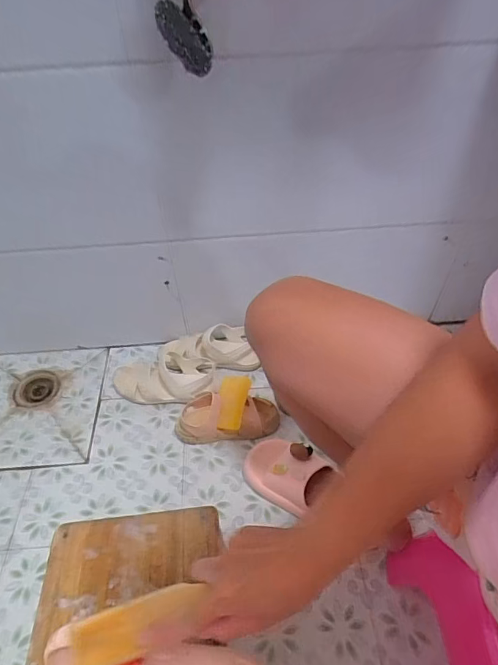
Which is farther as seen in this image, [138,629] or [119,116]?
[119,116]

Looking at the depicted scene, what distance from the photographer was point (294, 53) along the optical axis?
23.88 inches

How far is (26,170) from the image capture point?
84.1cm

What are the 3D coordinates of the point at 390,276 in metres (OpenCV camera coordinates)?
(0.321, -0.127, 0.945)

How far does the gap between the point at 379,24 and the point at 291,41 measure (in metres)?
0.15

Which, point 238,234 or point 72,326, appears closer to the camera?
point 238,234

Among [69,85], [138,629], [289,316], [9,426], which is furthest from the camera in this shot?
[9,426]

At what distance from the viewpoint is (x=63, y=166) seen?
2.718 feet

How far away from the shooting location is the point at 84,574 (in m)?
0.48

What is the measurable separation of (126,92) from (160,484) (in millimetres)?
678

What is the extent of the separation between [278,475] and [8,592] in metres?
0.49

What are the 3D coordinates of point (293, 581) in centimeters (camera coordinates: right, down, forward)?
(3.6, 20.2, 33.8)

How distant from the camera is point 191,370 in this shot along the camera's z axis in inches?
37.79

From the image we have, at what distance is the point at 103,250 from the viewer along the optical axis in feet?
2.76

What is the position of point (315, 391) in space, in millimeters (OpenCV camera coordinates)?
(72, 64, 450)

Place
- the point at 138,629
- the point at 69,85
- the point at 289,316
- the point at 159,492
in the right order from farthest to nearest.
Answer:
1. the point at 159,492
2. the point at 69,85
3. the point at 289,316
4. the point at 138,629

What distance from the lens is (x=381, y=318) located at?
1.491 ft

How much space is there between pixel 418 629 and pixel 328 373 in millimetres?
492

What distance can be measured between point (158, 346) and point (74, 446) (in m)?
0.32

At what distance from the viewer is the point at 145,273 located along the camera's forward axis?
89.8cm

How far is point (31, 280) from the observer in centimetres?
90.1

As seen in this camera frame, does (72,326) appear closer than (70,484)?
No

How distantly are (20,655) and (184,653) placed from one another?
45.5 cm
